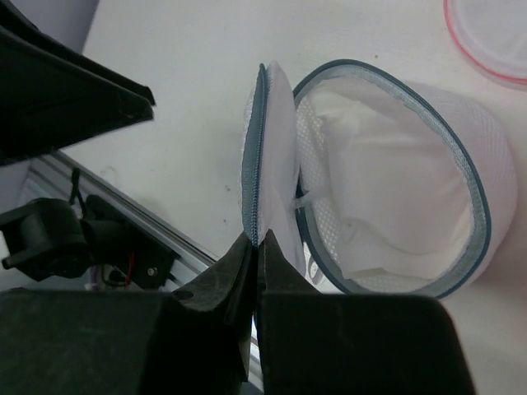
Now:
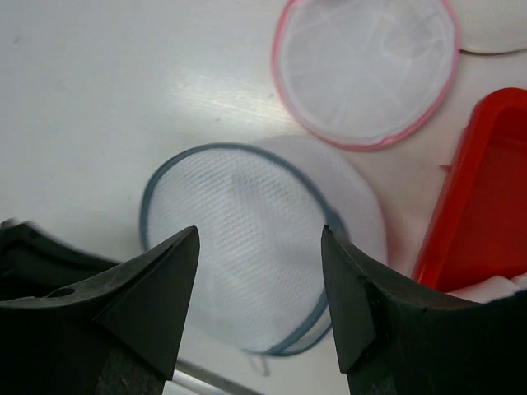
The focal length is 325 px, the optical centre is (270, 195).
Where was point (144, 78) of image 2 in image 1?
[298, 20]
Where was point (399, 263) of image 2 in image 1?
out of view
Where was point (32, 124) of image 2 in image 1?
[186, 67]
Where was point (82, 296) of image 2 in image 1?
on the gripper
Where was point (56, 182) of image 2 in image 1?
[197, 118]
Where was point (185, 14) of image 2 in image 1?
out of view
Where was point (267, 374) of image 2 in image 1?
hidden
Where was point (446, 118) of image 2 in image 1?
out of view
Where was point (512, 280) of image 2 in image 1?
out of view
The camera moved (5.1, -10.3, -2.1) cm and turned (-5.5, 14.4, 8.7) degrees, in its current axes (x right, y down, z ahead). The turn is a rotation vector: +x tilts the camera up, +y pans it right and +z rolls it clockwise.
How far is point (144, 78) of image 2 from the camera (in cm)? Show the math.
Same point in image 1: (298, 20)
Lens distortion: small
Corrected for the turn = (298, 20) rotated by (5.5, -14.4, -8.7) degrees = (183, -23)
Parallax in y = -23 - 78 = -101 px
Pixels from centre = -23 - 195 = -218 px
Depth = (focal length * move down - pixels from centre * move ahead) / parallax = (325 * (-10.3) - (-218) * (-2.1)) / (-101) = (-3347.5 - 457.8) / (-101) = -3805.3 / (-101) = 37.7 cm
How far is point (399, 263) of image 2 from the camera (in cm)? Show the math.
Same point in image 1: out of view, so can't triangulate
Depth ≈ 32.5 cm
